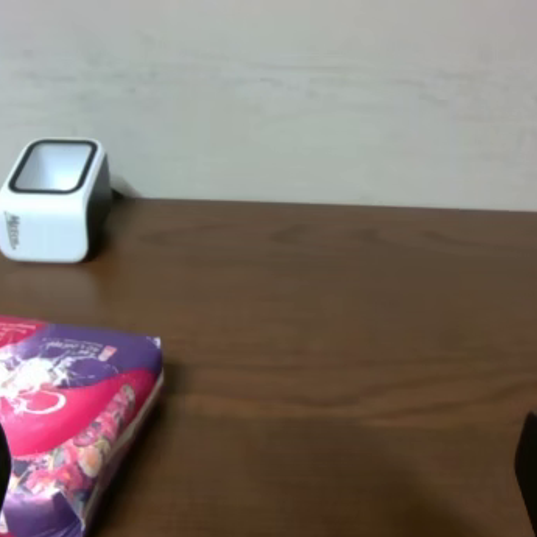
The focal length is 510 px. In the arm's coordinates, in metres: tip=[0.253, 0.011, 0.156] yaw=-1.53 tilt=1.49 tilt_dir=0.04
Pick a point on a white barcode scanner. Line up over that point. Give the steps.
White barcode scanner: at (53, 196)
Going straight down, the gripper lands: below the image
Gap right in the image ≈ -0.185 m
Gap up in the image ≈ 0.363 m
Image right, in the arm's axes = (cos(yaw), sin(yaw)) = (cos(-1.53), sin(-1.53)) = (0.041, -0.999)
Image up, in the arm's axes = (-sin(yaw), cos(yaw)) = (0.999, 0.041)
Move = gap right × image right + gap up × image up = -0.185 × (0.041, -0.999) + 0.363 × (0.999, 0.041) = (0.355, 0.200) m
New position = tip + move = (0.253, 0.011) + (0.355, 0.200) = (0.608, 0.211) m
Length of the move = √(0.355² + 0.200²) = 0.407 m
Lined up before the move (within 0.02 m)? 0.407 ≥ 0.02, so no
